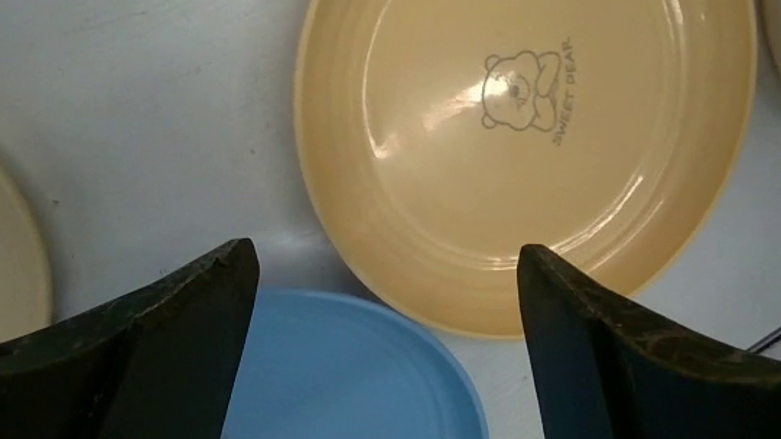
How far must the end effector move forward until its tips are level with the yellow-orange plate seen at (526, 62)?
10.7 cm more.
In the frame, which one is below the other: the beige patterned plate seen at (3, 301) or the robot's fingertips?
In the frame, the beige patterned plate seen at (3, 301) is below the robot's fingertips.
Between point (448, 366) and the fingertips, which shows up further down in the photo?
Point (448, 366) is further down in the photo.
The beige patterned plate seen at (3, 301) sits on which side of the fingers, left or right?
That's left.
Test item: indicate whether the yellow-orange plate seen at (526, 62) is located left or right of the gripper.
Right, judging by the image.
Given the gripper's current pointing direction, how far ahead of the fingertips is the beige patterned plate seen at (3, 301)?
The beige patterned plate seen at (3, 301) is 0.8 cm ahead.
